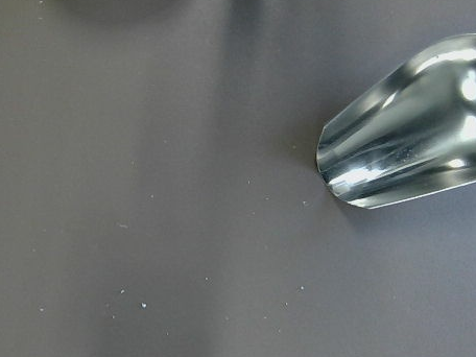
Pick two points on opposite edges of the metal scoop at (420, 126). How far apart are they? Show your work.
True size ≈ 9.1 cm
Edge pixels: (404, 64), (438, 191)
Size in pixels = sqrt((438 - 404)^2 + (191 - 64)^2) = 131 px
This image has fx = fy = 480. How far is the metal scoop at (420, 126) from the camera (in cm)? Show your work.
Depth = focal length * true size / size in pixels = 480 * 9.1 / 131 = 33.3 cm
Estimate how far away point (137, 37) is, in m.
0.387
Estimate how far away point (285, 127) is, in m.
0.366
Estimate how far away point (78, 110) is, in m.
0.385
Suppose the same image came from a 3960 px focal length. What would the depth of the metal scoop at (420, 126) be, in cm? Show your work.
Depth = focal length * true size / size in pixels = 3960 * 9.1 / 131 = 275.1 cm
